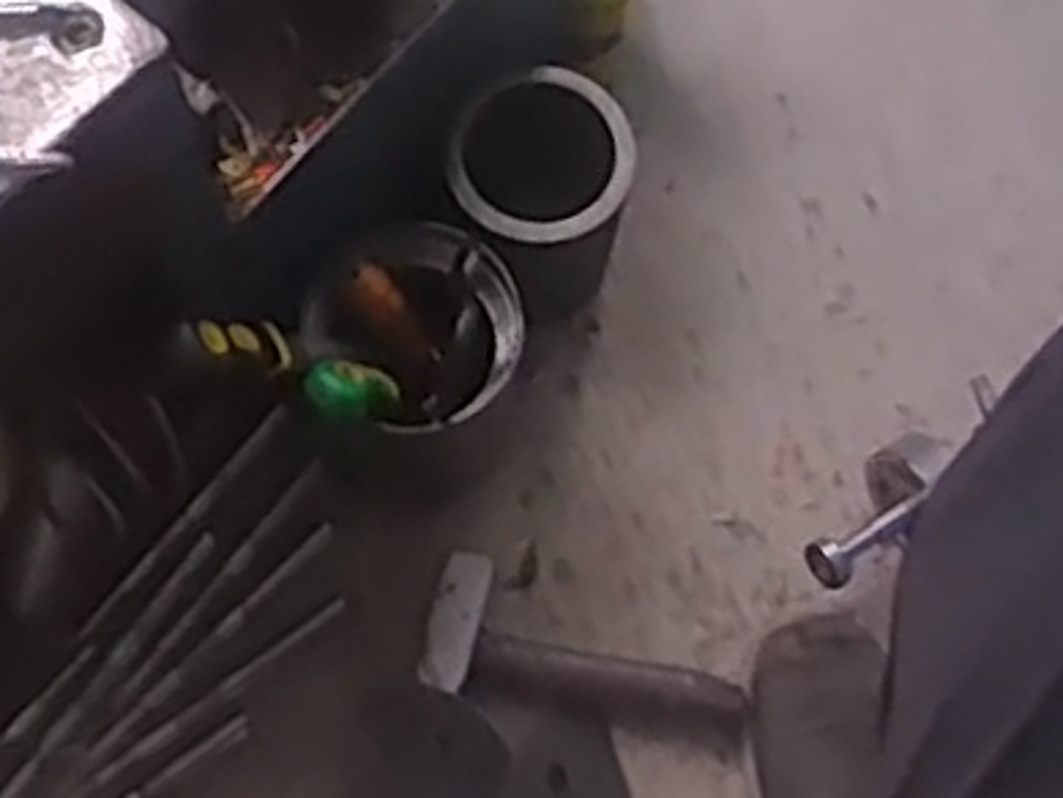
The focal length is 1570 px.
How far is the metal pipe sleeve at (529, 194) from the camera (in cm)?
97.7
